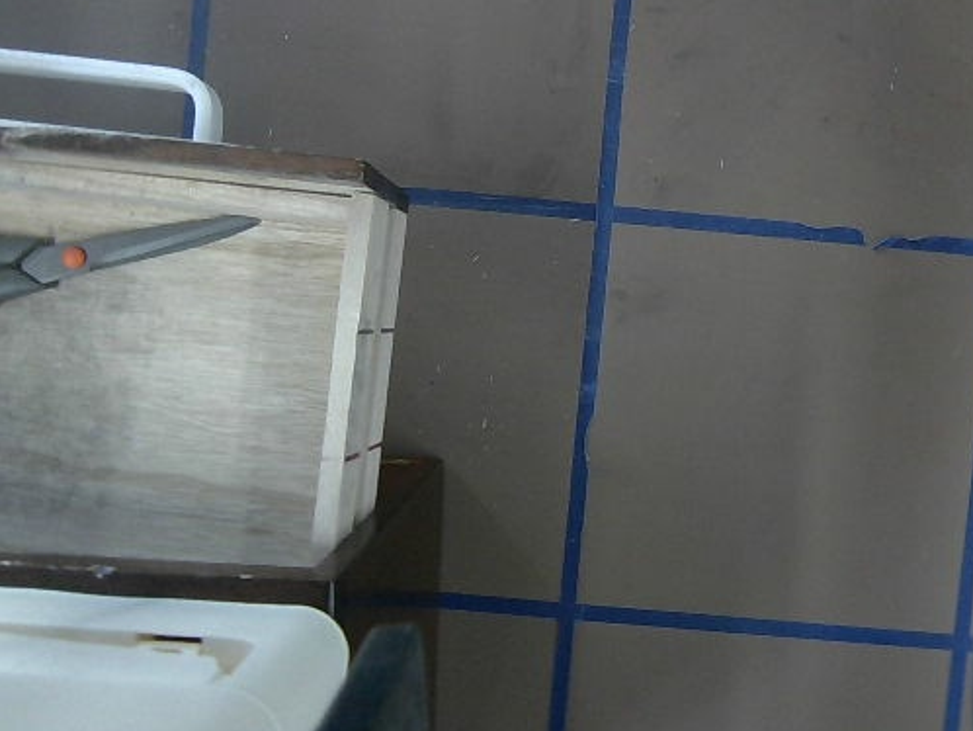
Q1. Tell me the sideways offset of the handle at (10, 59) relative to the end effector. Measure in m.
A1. Left 0.271 meters

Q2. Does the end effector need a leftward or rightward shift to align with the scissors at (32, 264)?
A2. Left

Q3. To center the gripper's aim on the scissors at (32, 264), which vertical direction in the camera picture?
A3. Up

